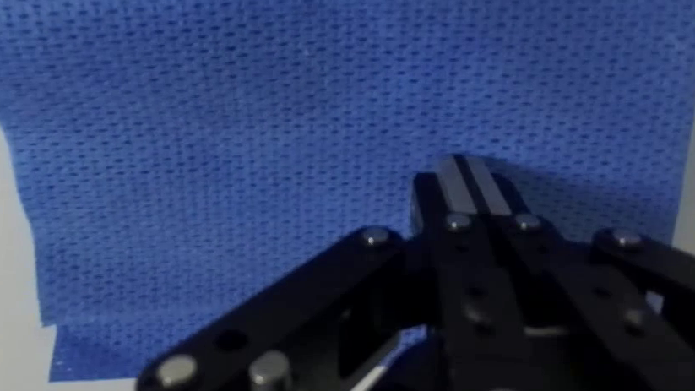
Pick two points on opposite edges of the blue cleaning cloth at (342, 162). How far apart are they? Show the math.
Actual size ≈ 19.1 cm
Opposite edges: (17, 181), (687, 142)
Size in pixels = √((687 − 17)² + (181 − 142)²) = 671 px
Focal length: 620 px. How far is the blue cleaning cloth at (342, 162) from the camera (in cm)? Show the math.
Distance from the camera = focal length × actual size / size in pixels = 620 × 19.1 / 671 = 17.6 cm
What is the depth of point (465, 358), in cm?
8.5
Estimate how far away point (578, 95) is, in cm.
16.9
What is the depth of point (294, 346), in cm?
9.2
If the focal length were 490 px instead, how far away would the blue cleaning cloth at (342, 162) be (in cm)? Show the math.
Distance from the camera = focal length × actual size / size in pixels = 490 × 19.1 / 671 = 13.9 cm
